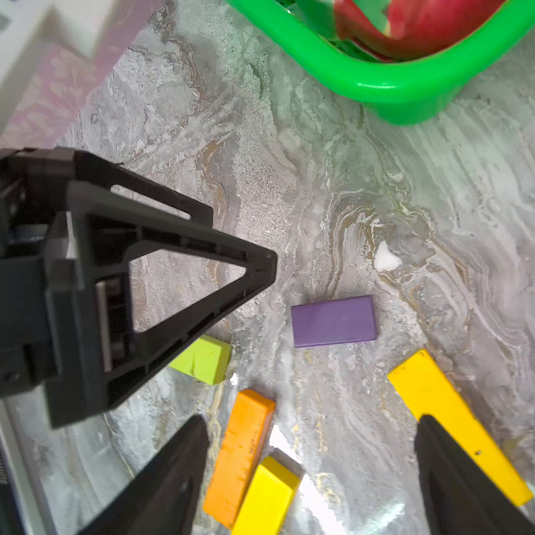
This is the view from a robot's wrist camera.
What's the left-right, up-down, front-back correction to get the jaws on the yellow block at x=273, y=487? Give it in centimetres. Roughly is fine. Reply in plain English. 3 cm to the left, 14 cm down and 6 cm forward in the gripper frame.
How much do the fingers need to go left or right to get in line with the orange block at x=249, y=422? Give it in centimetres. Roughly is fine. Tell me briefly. 4 cm to the left, more or less.
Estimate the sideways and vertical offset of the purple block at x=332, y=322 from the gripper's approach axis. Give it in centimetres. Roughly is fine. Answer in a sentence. It's 2 cm to the right and 4 cm down in the gripper's frame.
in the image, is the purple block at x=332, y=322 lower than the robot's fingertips No.
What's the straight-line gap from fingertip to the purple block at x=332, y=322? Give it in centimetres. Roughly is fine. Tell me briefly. My estimate: 12 cm.
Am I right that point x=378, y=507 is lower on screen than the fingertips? Yes.
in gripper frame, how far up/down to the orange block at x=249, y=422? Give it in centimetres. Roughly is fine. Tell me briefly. The gripper should go 11 cm down.
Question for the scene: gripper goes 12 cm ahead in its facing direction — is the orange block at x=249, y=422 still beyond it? no
